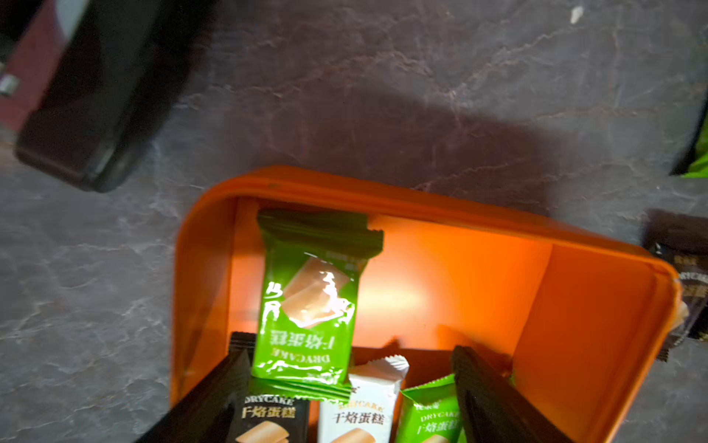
fingertips to the green packet seen at (429, 423), forward component along the gripper's pointing direction only? 2.2 cm
With respect to the gripper, is the green packet seen at (429, 423) located on the left or on the right? right
Which way, up or down in its own camera frame, should the end effector shift to point directly at the green packet seen at (429, 423)? down
How much reach is still needed along the approach axis to get level with the black packet seen at (286, 412)? 1.7 cm
Is the tool tip left of the black packet seen at (286, 412)? Yes or no? no
Before grasping the white packet seen at (357, 422), what lateral and vertical alignment move is needed? 0.4 cm to the right and 8.1 cm down
How far must you still advance to be level with the white packet seen at (357, 422)? 2.0 cm
